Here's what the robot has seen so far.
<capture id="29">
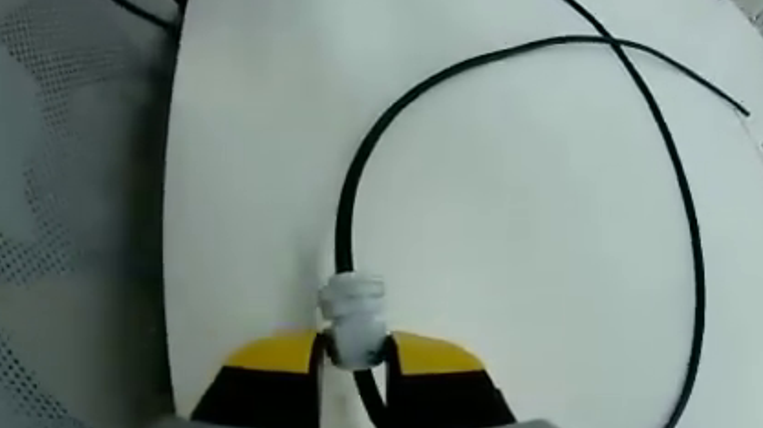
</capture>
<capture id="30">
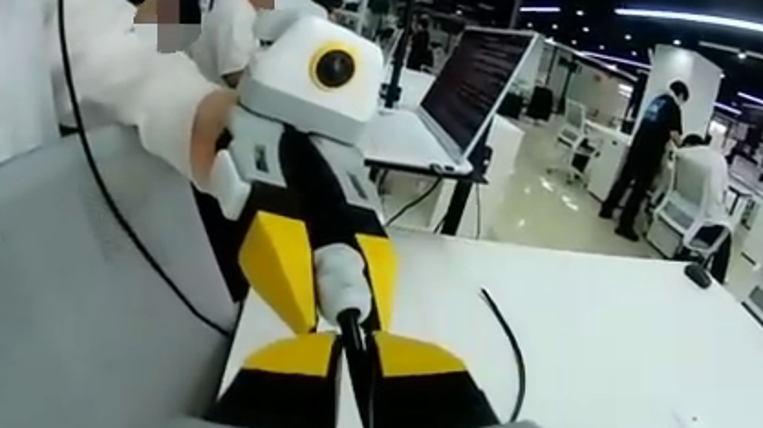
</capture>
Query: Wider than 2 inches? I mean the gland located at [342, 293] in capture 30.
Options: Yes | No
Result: No
